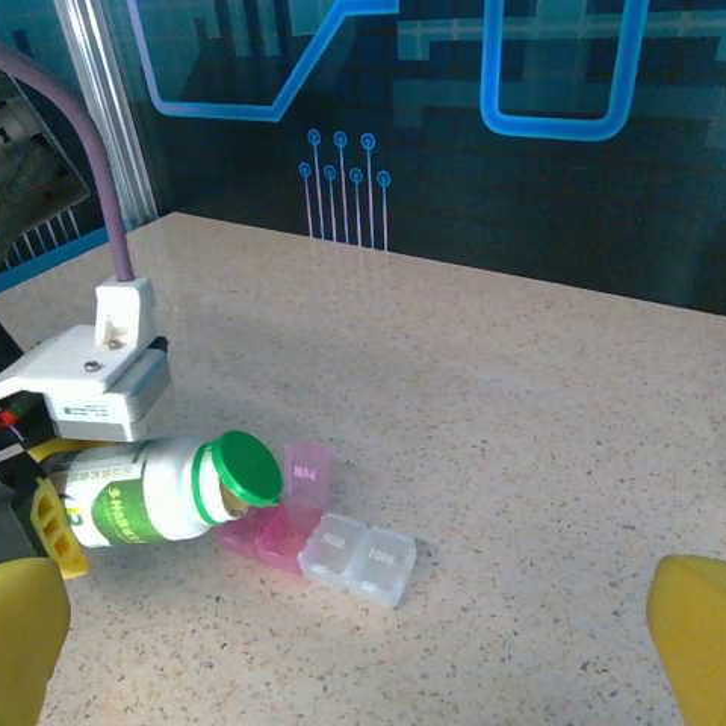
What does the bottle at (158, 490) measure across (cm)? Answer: 4.5 centimetres
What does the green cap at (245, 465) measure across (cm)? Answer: 4.0 centimetres
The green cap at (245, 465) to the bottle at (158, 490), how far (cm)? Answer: 4.0 centimetres
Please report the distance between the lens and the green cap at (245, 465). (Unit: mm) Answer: 273 millimetres
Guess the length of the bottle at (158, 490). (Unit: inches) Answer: 4.0 inches
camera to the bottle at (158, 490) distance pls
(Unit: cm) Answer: 26.5 centimetres
